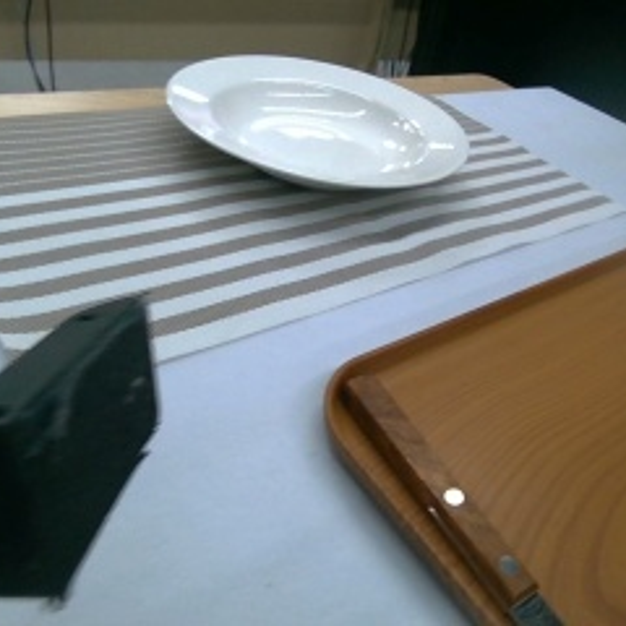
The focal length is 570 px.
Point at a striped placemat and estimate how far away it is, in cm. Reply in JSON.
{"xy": [100, 209], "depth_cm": 30.9}
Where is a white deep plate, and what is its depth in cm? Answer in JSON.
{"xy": [314, 121], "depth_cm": 44.4}
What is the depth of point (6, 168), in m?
0.323
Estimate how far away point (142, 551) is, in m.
0.173
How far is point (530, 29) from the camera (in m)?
1.208
